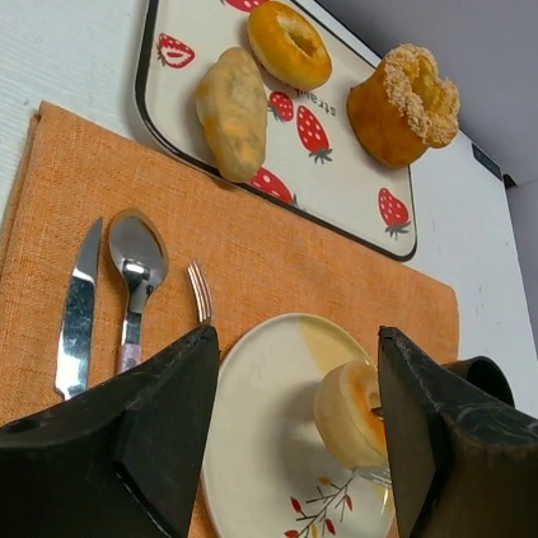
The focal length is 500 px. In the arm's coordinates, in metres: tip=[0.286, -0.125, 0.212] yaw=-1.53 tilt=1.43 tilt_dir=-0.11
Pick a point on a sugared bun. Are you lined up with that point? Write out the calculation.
Sugared bun: at (351, 431)
Spot straight below the gripper: (52, 421)
Offset right in the picture ≈ 0.167 m
Offset up in the picture ≈ 0.011 m
Picture right, in the arm's axes = (cos(yaw), sin(yaw)) = (cos(-1.53), sin(-1.53)) = (0.041, -0.999)
Picture up, in the arm's axes = (-sin(yaw), cos(yaw)) = (0.999, 0.041)
Move = offset right × picture right + offset up × picture up = 0.167 × (0.041, -0.999) + 0.011 × (0.999, 0.041) = (0.018, -0.166) m
Target = tip + move = (0.286, -0.125) + (0.018, -0.166) = (0.304, -0.291) m
Length of the move = √(0.018² + (-0.166)²) = 0.167 m
Lined up (within 0.02 m)? 0.167 ≥ 0.02, so no
